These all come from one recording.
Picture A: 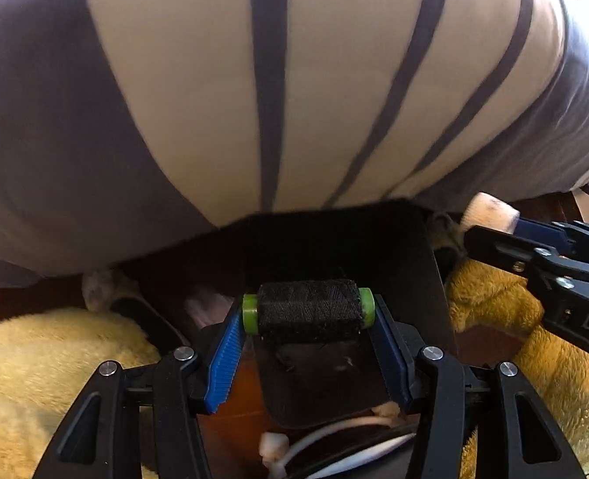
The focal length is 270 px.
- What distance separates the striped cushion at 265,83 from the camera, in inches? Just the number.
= 3
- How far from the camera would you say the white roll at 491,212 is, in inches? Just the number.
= 5
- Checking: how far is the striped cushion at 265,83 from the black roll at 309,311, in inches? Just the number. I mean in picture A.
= 3
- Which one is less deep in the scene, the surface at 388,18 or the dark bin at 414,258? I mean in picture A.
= surface at 388,18
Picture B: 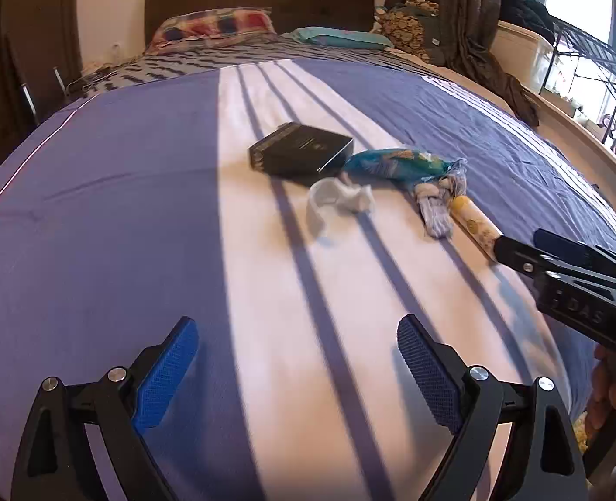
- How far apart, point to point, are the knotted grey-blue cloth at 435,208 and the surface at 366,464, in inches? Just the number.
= 7
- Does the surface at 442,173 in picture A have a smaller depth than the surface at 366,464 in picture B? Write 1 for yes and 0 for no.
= 0
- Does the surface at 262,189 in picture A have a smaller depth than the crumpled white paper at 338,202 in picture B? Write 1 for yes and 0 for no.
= 1
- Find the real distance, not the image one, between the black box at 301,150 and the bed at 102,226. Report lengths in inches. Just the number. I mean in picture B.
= 7
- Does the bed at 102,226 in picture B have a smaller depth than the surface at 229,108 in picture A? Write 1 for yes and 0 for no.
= 0
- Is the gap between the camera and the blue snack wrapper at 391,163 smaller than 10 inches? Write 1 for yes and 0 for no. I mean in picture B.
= 1
